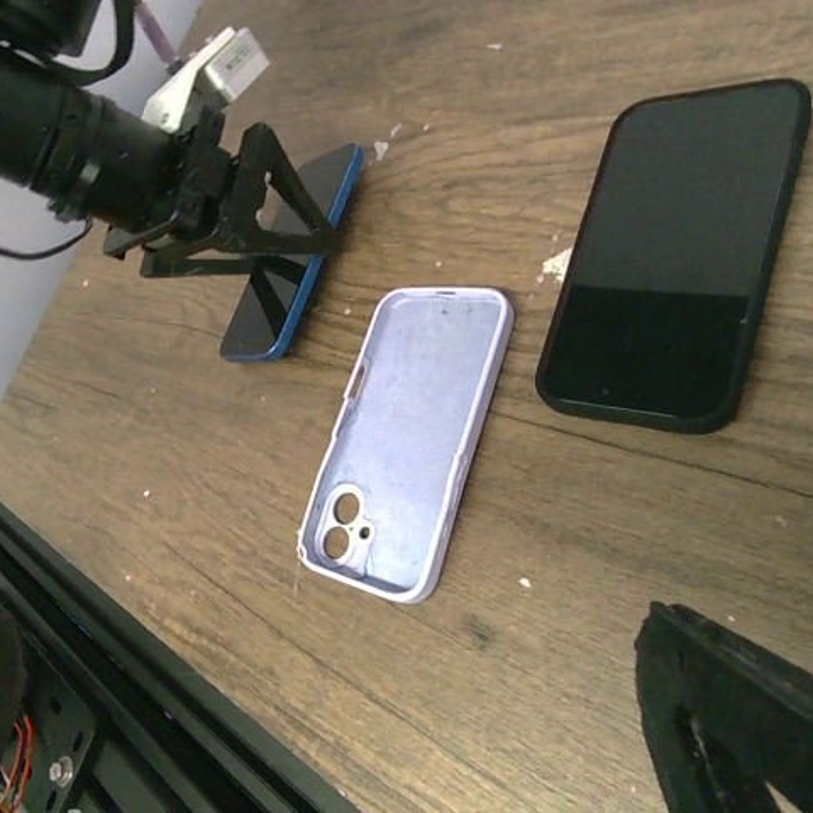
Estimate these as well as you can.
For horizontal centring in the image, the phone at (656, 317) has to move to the left.
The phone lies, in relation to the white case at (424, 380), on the right side of it in the image.
